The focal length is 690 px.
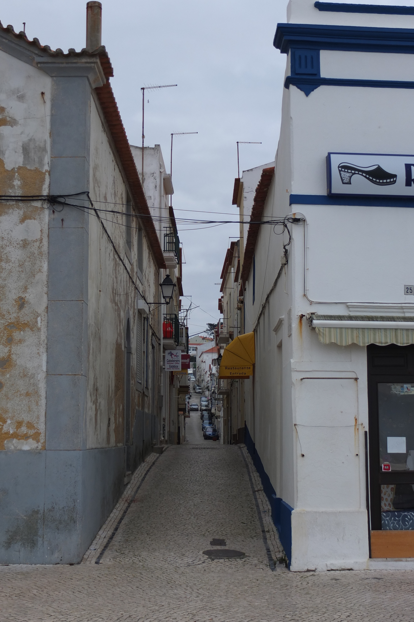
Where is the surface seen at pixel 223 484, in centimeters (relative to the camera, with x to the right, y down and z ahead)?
(33, 350, 1401)

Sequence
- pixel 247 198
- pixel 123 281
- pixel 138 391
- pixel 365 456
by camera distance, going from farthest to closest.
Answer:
pixel 247 198 → pixel 138 391 → pixel 123 281 → pixel 365 456

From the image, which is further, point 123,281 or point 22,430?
point 123,281

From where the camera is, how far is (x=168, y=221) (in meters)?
26.0

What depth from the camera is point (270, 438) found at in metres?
12.7

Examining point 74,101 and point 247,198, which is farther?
point 247,198

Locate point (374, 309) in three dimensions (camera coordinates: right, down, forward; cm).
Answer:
(223, -2, 927)

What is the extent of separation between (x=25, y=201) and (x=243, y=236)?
19908mm

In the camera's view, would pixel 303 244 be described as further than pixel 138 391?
No

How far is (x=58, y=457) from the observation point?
9.04 meters

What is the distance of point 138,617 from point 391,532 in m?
3.77

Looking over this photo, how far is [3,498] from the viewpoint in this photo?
8.99 m

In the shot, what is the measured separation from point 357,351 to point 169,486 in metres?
6.16

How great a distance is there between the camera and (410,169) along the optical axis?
31.2ft

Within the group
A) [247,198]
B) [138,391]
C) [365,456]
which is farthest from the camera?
[247,198]

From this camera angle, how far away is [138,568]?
8.82m

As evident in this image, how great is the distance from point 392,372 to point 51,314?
4.64 meters

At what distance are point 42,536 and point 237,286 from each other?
29194 millimetres

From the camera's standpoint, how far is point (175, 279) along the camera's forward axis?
3723cm

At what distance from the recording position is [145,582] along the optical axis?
8.16 m

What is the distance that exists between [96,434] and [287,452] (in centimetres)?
290

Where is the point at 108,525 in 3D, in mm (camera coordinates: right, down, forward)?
(-1534, 3326, 10784)

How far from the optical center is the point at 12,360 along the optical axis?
9256 mm
